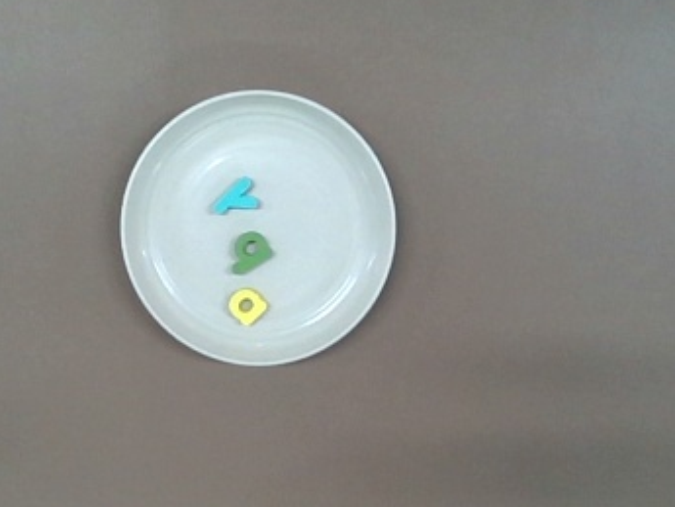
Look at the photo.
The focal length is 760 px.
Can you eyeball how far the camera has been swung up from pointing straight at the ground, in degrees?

8

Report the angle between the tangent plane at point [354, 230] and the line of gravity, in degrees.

68

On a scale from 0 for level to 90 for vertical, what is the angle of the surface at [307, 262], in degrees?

1

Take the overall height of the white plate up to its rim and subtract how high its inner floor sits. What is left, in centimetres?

1.9

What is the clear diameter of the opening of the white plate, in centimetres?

18.6

